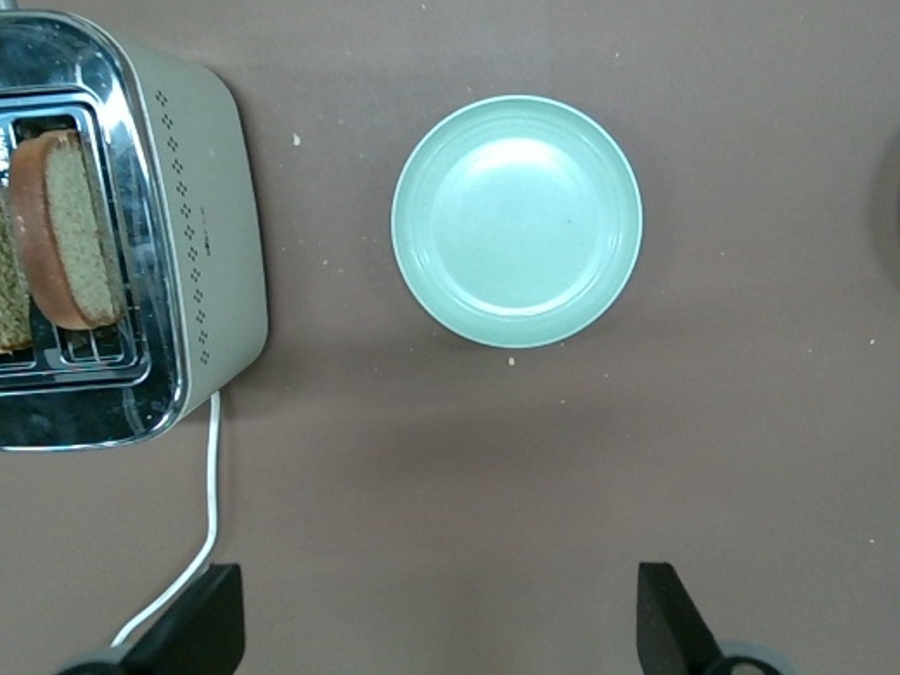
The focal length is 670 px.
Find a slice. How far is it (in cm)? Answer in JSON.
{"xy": [61, 234], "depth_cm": 33.5}
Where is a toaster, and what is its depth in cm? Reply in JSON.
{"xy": [12, 75], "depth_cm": 35.3}
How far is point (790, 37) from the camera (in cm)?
52.6
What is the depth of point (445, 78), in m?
0.53
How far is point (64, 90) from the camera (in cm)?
35.5
